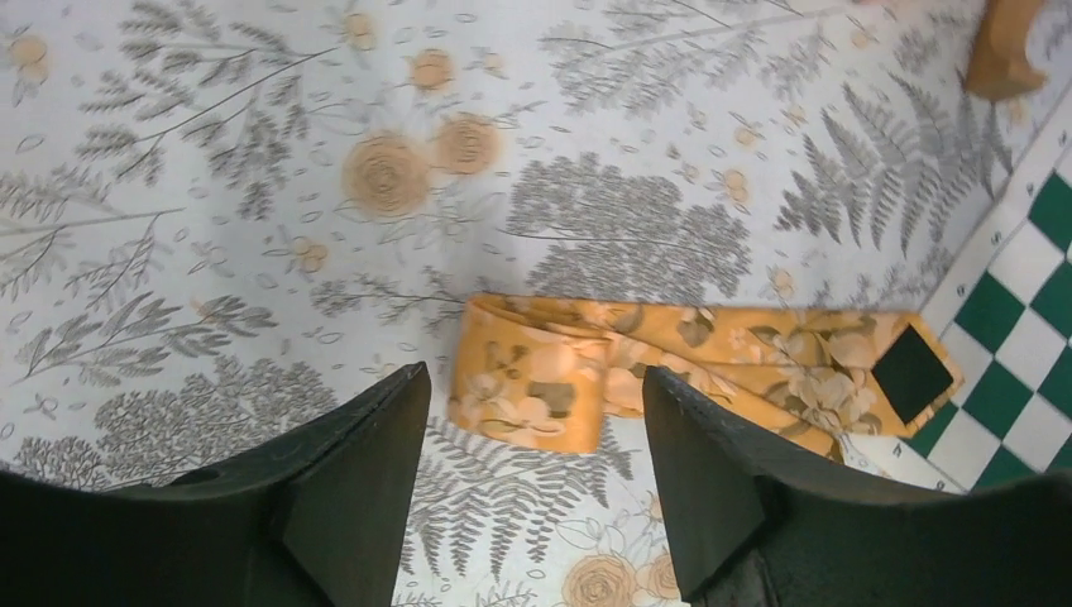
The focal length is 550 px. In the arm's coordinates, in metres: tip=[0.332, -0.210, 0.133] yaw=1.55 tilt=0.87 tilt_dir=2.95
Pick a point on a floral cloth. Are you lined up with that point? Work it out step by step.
Floral cloth: at (556, 354)
Going straight down, the gripper lands at: (497, 351)
Offset right in the image ≈ 0.024 m
Offset up in the image ≈ -0.002 m
Image right, in the arm's axes = (cos(yaw), sin(yaw)) = (cos(1.55), sin(1.55)) = (0.021, 1.000)
Image up, in the arm's axes = (-sin(yaw), cos(yaw)) = (-1.000, 0.021)
Move = offset right × image right + offset up × image up = 0.024 × (0.021, 1.000) + (-0.002) × (-1.000, 0.021) = (0.003, 0.024) m
New position = tip + move = (0.332, -0.210) + (0.003, 0.024) = (0.335, -0.186) m
Distance to move = √(0.003² + 0.024²) = 0.024 m
Lined up (within 0.02 m)? 0.024 ≥ 0.02, so no
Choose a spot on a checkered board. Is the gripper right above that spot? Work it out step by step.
Checkered board: at (995, 439)
Going straight down, the gripper lands at: (497, 351)
Offset right in the image ≈ 0.303 m
Offset up in the image ≈ -0.062 m
Image right, in the arm's axes = (cos(yaw), sin(yaw)) = (cos(1.55), sin(1.55)) = (0.021, 1.000)
Image up, in the arm's axes = (-sin(yaw), cos(yaw)) = (-1.000, 0.021)
Move = offset right × image right + offset up × image up = 0.303 × (0.021, 1.000) + (-0.062) × (-1.000, 0.021) = (0.068, 0.302) m
New position = tip + move = (0.332, -0.210) + (0.068, 0.302) = (0.400, 0.092) m
Distance to move = √(0.068² + 0.302²) = 0.310 m
Lined up (within 0.02 m)? 0.310 ≥ 0.02, so no
